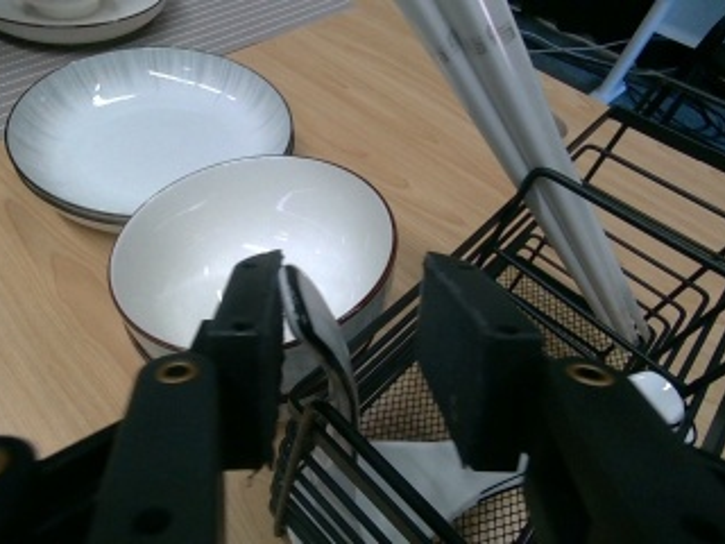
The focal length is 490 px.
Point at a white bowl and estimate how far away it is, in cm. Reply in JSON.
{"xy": [259, 205], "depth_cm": 23.6}
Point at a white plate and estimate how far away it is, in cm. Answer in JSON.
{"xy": [146, 114], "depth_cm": 36.3}
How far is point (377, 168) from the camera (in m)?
0.371
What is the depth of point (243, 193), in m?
0.235
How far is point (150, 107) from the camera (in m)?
0.367
